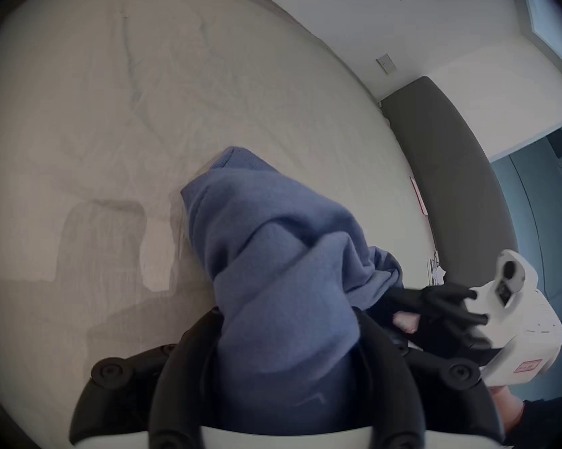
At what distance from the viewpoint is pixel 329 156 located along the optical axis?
0.753 ft

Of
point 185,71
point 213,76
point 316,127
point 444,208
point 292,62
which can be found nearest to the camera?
point 185,71

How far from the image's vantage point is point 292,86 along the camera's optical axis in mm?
235

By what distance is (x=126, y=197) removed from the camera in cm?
7.6

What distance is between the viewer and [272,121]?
0.174 metres

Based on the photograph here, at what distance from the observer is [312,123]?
0.232 meters

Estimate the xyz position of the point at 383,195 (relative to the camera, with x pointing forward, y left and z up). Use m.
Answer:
(0.349, -0.208, 0.058)

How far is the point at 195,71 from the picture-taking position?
12.5 cm

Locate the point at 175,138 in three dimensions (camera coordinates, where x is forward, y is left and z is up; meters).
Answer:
(0.102, 0.068, 0.054)

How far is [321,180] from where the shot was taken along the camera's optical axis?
199 mm

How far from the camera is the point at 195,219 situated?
0.083 m

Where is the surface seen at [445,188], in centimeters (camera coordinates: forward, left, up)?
(80.5, -93.8, 19.7)

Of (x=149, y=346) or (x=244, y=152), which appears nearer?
(x=149, y=346)

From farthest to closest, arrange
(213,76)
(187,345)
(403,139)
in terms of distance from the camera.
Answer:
1. (403,139)
2. (213,76)
3. (187,345)

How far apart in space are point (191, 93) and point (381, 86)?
1.592m

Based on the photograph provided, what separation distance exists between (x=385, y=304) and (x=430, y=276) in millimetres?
623

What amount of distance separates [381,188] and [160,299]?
0.398 m

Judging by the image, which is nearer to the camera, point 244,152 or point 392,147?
point 244,152

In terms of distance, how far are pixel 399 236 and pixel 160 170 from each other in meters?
0.424

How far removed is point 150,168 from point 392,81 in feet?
5.512

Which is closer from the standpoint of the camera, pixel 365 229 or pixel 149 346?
pixel 149 346

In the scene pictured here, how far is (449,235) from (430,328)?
1046 mm

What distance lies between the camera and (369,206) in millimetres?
275
